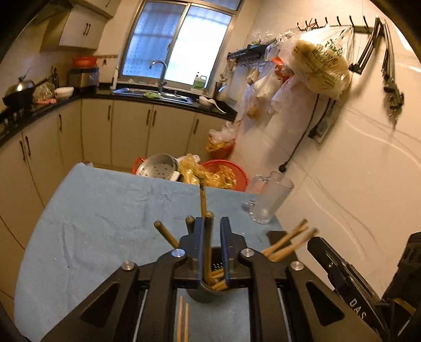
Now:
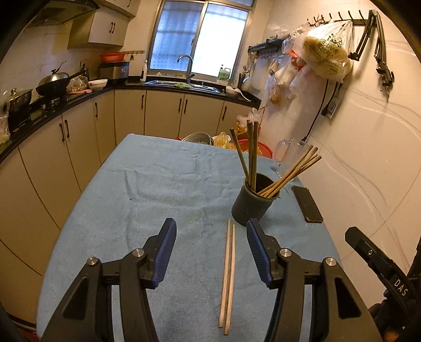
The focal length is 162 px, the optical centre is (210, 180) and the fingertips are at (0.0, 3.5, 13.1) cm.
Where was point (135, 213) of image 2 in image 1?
[72, 287]
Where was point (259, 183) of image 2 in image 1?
[215, 260]
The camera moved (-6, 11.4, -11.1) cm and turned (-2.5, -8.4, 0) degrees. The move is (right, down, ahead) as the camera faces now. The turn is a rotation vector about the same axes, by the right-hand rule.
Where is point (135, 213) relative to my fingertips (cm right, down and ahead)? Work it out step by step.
Match in image 1: (72, 287)
Lens distortion: too large to triangulate
Estimated depth ≈ 31.3 cm
Right of the camera ≈ -16.0 cm
Down from the camera ≈ 7.0 cm
From the fingertips = (right, down, depth) - fingertips = (-16.0, 7.0, 31.3) - (0.0, 3.5, 13.1) = (-16.0, 3.5, 18.2) cm
Between the fingers? no
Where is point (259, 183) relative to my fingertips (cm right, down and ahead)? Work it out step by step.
Match in image 1: (215, 260)
Lens distortion: too large to triangulate
Estimated depth ≈ 35.9 cm
Right of the camera ≈ 11.1 cm
Down from the camera ≈ 0.6 cm
From the fingertips = (right, down, depth) - fingertips = (11.1, 0.6, 35.9) - (0.0, 3.5, 13.1) = (11.1, -2.9, 22.8) cm
Between the fingers? no
